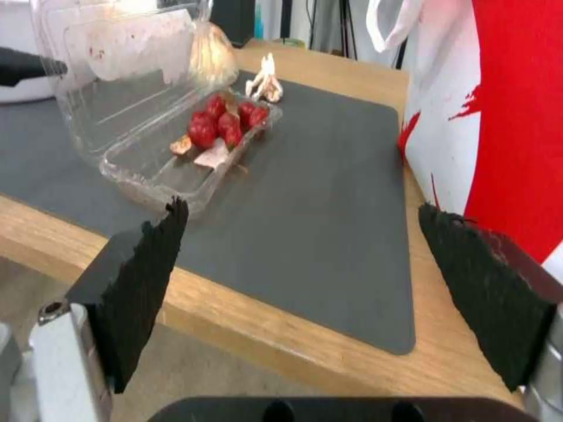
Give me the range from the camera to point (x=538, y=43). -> 143 millimeters
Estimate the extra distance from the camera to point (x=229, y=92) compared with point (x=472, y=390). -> 192 millimeters
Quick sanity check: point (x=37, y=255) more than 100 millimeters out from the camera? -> yes
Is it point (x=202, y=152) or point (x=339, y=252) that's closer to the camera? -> point (x=339, y=252)
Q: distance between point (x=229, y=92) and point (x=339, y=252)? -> 230 millimeters
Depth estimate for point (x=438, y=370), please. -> 197 millimeters
